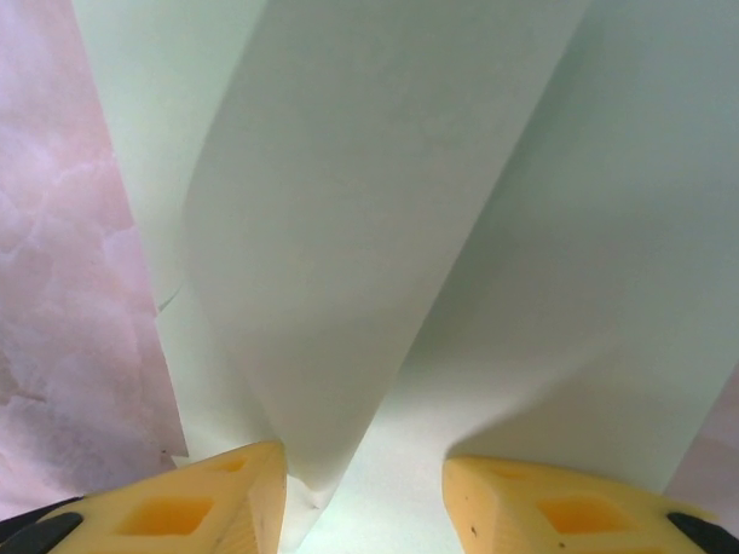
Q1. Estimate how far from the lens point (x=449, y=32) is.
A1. about 2.1 inches

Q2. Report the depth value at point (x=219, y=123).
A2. about 2.8 inches

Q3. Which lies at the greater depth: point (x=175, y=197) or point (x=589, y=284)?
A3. point (x=175, y=197)

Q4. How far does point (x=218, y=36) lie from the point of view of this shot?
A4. about 2.5 inches

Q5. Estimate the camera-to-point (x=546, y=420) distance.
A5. about 2.9 inches

